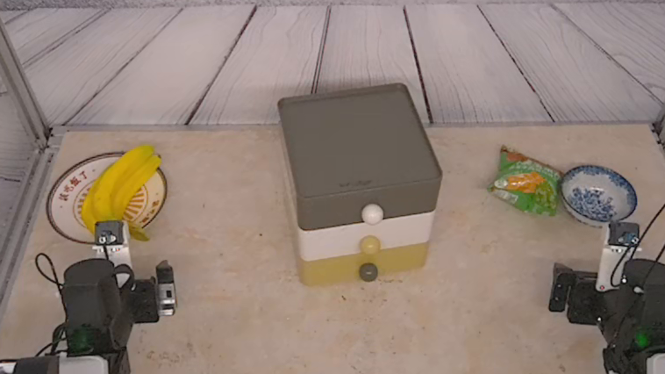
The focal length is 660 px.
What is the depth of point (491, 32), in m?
1.12
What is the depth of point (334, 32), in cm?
112.0
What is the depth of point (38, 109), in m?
1.23
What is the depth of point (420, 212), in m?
0.93
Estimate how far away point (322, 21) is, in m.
1.10
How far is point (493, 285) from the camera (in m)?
1.02
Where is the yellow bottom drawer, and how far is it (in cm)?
(370, 266), 99.8 cm
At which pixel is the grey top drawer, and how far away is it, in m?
(357, 155), 0.911 m
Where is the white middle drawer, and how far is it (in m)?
(397, 232), 0.945 m
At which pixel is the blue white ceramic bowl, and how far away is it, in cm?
(590, 193), 111.7 cm
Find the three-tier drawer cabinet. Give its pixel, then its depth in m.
(362, 166), 0.896 m
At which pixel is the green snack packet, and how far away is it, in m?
(526, 183), 1.083 m
